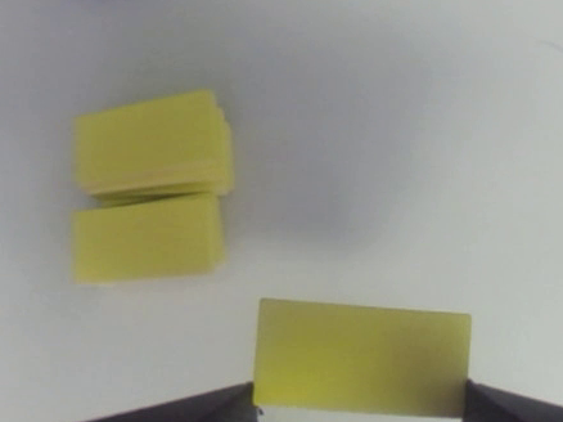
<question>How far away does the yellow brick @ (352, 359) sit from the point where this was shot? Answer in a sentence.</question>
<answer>The depth is 13.9 centimetres.</answer>
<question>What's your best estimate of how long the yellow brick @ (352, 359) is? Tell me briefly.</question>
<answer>Around 5.1 centimetres long.</answer>
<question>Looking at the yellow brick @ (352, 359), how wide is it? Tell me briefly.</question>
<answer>Just about 2.5 centimetres.</answer>
